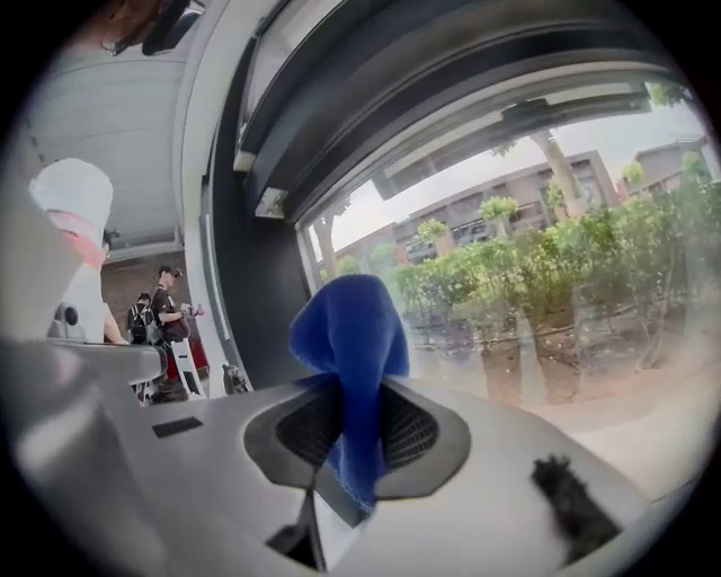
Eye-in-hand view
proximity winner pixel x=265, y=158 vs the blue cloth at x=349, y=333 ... The blue cloth at x=349, y=333
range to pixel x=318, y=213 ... 8.9 in
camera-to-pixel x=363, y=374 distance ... 3.5 in
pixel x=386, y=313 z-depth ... 4.0 in
